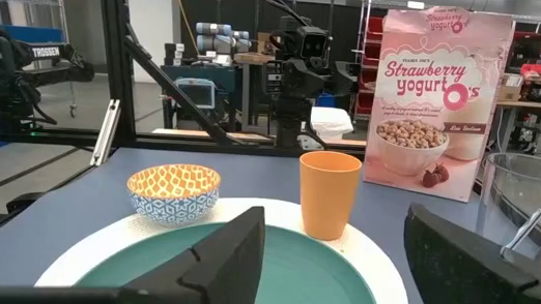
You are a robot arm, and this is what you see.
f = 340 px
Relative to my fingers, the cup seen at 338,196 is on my right.
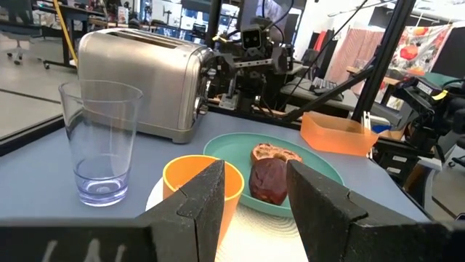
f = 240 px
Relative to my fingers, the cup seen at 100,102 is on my left.
